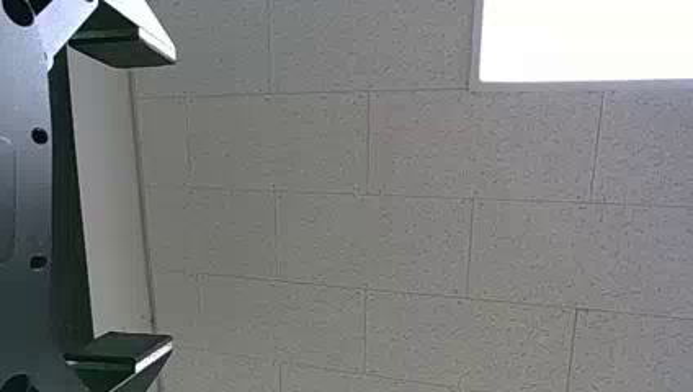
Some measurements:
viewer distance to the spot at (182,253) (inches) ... 47.7
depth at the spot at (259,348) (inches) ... 47.6
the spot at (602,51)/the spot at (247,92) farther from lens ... spot at (247,92)
